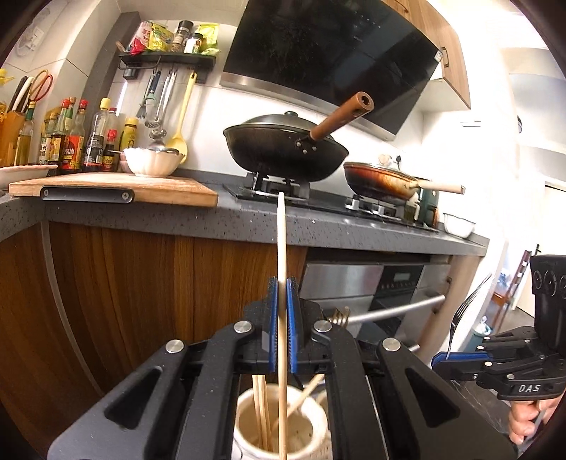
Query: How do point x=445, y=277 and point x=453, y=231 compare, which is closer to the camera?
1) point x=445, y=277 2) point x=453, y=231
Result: 1
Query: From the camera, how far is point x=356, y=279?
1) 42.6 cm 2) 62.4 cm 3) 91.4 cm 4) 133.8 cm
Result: 1
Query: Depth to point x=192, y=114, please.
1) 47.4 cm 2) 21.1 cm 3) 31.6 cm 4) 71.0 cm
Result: 4
